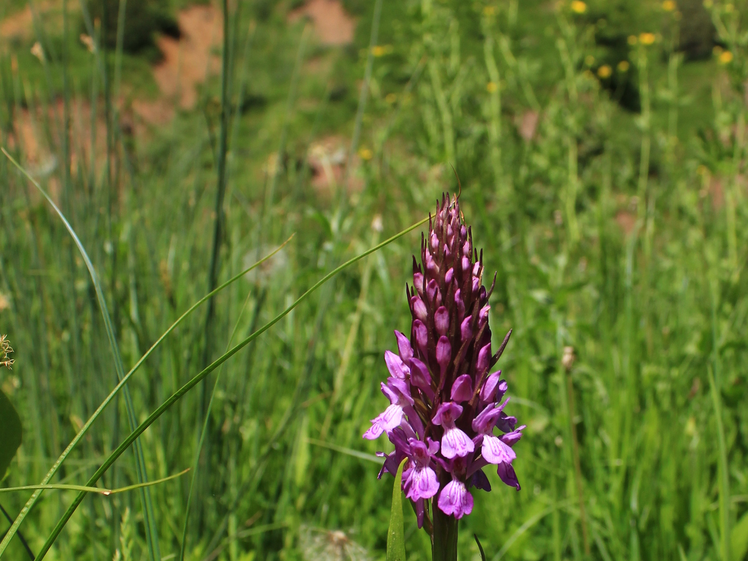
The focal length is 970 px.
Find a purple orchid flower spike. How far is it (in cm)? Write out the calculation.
Position in the image: (448, 379)
Endpoints: (448, 195), (448, 517)
Apparent size = 517 - 195 = 322 px
True size ≈ 9.0 cm
Depth = focal length × true size / apparent size = 970 × 9.0 / 322 = 27.1 cm
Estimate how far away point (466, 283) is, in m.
0.266
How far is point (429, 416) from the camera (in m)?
0.275
